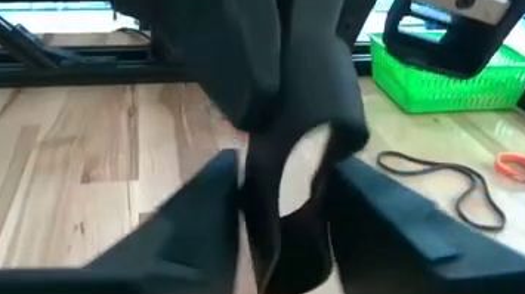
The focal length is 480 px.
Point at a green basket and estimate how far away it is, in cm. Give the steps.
Pixel: (426, 92)
Endpoints: (373, 71), (524, 85)
Size in pixels = √((524 − 373)² + (85 − 71)²) = 152 px
Real size ≈ 15.4 cm
Distance from the camera = focal length × real size ÷ size in pixels = 480 × 15.4 ÷ 152 = 48.6 cm
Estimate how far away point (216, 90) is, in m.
0.088
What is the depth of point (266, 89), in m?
0.076
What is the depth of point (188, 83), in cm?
54.2
